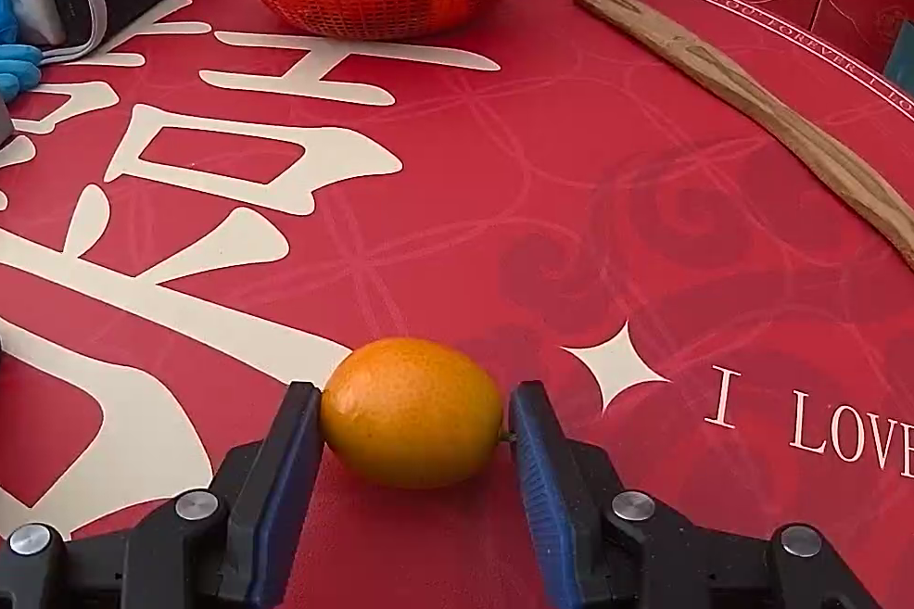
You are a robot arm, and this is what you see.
Is the breadth of the small orange fruit at 412,412 smaller than 20 mm? No
What's the distance to the small orange fruit at 412,412 from the camera position? I need it in millimetres. Number only. 104
Please report the distance between the lens and the red tablecloth at 597,220. I need it in millimetres. Number only. 176
